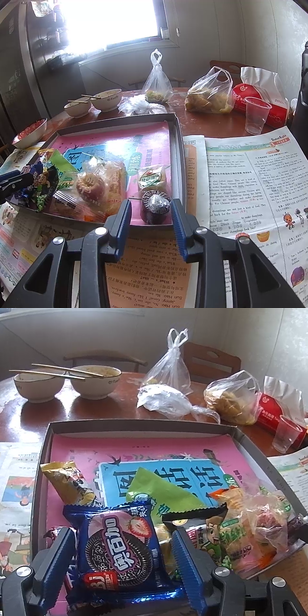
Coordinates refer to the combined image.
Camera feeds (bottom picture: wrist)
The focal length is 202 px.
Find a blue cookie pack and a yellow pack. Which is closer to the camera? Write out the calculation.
Blue cookie pack: pixel (122, 550), depth: about 11.7 cm
Yellow pack: pixel (67, 481), depth: about 17.2 cm
Depths: 11.7 < 17.2
Answer: blue cookie pack
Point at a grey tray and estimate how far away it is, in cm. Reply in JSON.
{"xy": [129, 424], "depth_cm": 27.0}
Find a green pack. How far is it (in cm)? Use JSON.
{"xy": [158, 488], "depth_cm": 16.9}
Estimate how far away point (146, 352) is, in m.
1.090
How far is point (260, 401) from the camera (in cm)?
41.8
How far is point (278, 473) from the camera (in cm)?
22.8
